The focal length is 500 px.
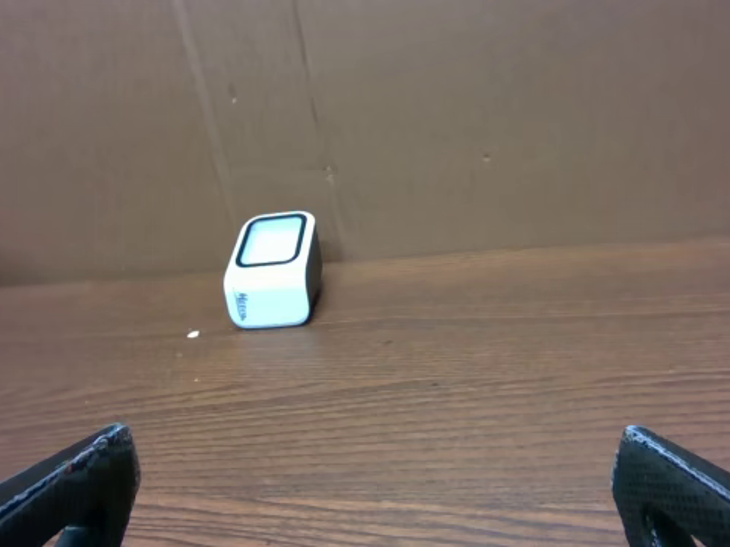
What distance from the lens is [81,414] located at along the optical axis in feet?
1.46

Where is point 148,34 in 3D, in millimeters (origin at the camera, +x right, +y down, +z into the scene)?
(-256, -283, 581)

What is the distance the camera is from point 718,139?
521 mm

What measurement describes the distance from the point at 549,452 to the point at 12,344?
60.9 centimetres

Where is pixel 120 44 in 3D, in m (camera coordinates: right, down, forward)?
(-0.294, -0.276, 0.593)

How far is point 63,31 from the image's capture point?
598 millimetres

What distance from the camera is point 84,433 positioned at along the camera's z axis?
16.47 inches

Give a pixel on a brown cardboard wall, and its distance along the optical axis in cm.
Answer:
(499, 122), 55.5 cm

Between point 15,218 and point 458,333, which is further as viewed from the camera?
point 15,218

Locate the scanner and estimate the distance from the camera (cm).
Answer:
(272, 271), 51.4 cm

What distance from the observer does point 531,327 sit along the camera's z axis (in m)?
0.46

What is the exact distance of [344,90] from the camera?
1.874 ft

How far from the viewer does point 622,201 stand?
56.7cm

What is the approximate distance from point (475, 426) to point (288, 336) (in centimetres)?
22.7

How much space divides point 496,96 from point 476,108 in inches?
0.97

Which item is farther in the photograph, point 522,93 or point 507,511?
point 522,93

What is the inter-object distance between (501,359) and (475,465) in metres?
0.12

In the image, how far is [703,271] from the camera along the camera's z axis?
0.50 metres

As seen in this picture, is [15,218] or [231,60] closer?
[231,60]
